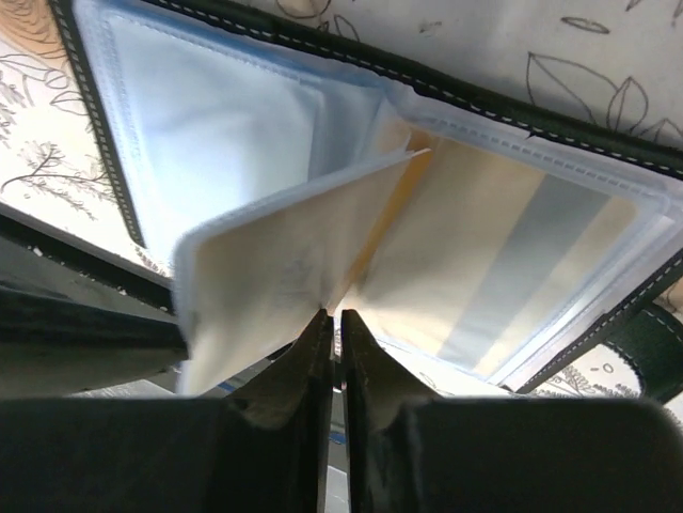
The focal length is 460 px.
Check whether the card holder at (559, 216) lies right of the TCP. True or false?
true

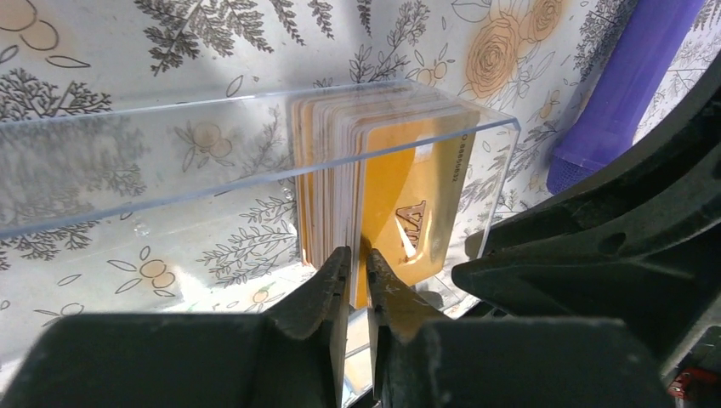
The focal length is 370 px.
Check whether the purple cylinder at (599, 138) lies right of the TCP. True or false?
true

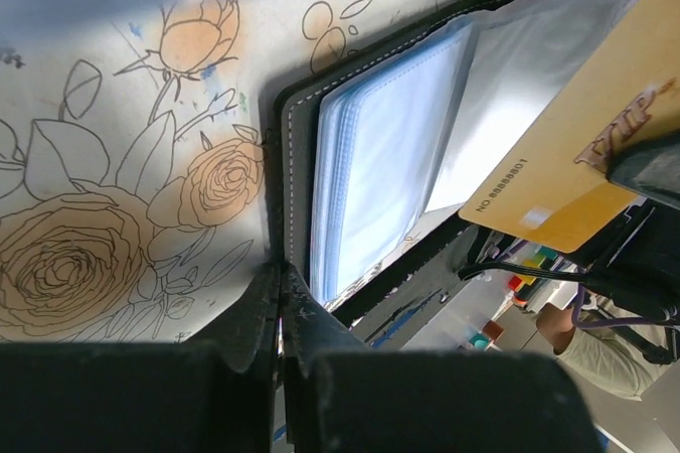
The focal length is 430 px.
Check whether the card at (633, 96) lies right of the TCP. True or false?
true

